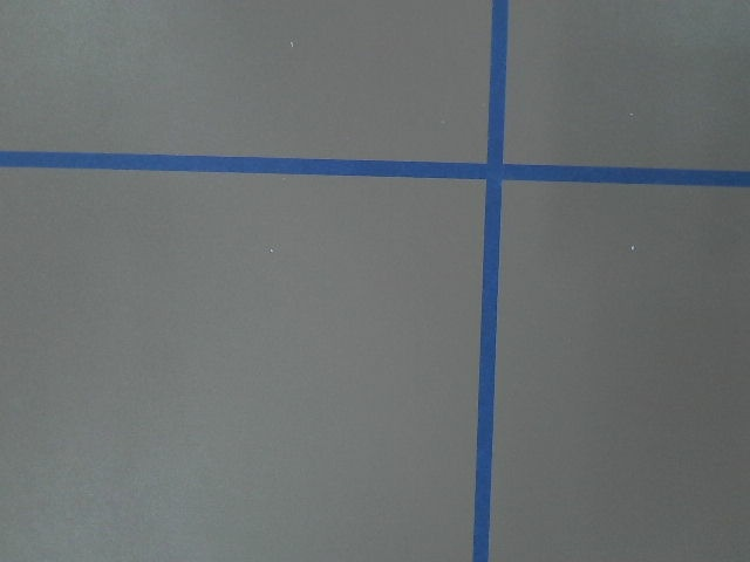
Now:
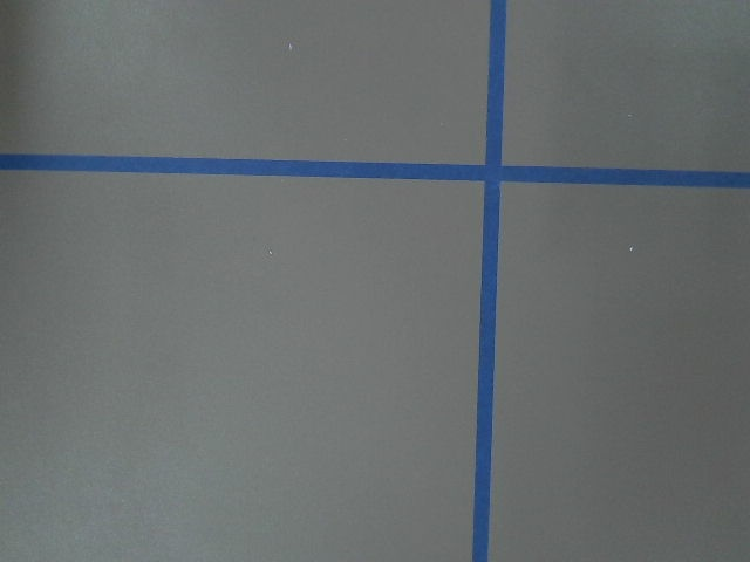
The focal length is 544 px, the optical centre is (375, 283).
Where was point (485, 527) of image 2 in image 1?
[486, 526]
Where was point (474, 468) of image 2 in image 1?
[474, 467]
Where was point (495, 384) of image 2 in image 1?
[496, 383]
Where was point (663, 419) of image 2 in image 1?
[664, 418]
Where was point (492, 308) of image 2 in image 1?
[493, 307]
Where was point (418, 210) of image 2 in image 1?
[420, 208]
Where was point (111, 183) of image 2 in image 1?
[112, 180]
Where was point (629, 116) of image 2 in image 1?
[632, 115]
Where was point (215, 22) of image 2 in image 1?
[216, 19]
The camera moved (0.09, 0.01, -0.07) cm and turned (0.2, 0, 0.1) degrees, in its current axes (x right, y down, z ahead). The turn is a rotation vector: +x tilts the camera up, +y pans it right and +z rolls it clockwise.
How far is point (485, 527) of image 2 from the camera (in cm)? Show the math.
In image 1: (486, 526)
Lens distortion: small
Corrected for the turn = (486, 526) rotated by (-0.2, 0, -0.1) degrees = (487, 528)
Parallax in x = 487 - 485 = 2 px, too small to triangulate
Depth by eye ≈ 35.8 cm
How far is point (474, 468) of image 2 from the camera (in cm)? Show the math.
In image 1: (474, 467)
Lens distortion: small
Corrected for the turn = (474, 467) rotated by (-0.2, 0, -0.1) degrees = (474, 469)
Parallax in y = 469 - 468 = 1 px, too small to triangulate
Depth by eye ≈ 35.6 cm
